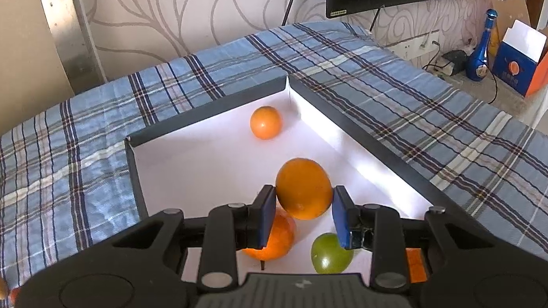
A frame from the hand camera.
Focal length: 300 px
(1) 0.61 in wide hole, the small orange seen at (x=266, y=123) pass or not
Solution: No.
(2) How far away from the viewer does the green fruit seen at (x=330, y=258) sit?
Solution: Roughly 6.4 in.
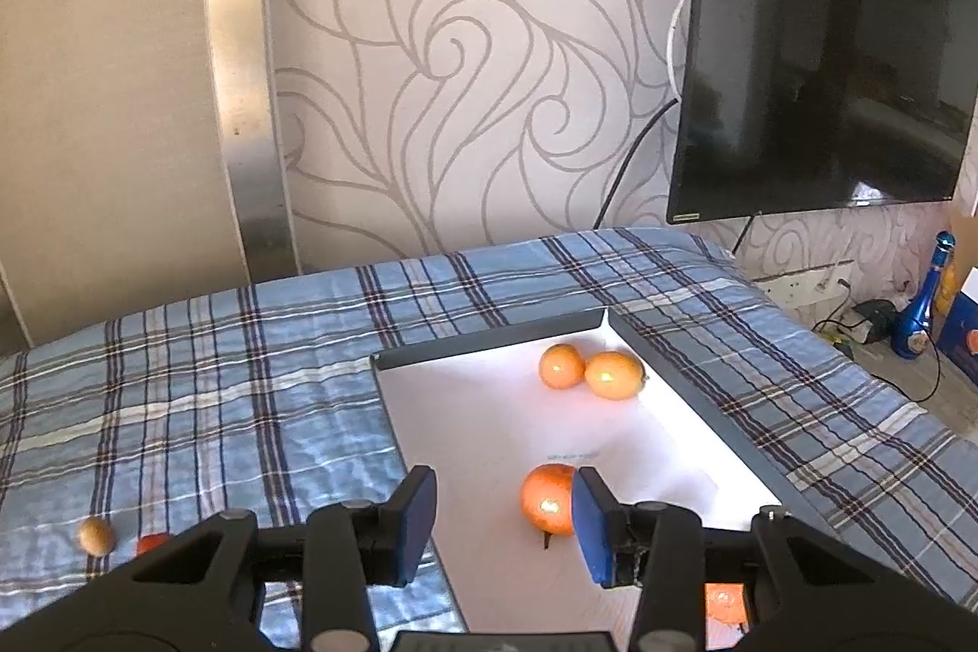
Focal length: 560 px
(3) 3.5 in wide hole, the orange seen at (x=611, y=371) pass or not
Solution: Yes.
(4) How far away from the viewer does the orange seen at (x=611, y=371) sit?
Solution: Roughly 14.0 in.
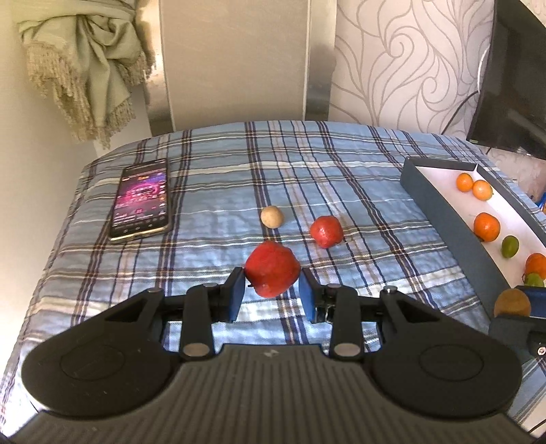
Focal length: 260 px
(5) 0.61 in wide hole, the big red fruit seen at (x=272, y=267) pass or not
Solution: No.
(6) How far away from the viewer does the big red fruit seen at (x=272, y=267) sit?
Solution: Roughly 5.6 in.
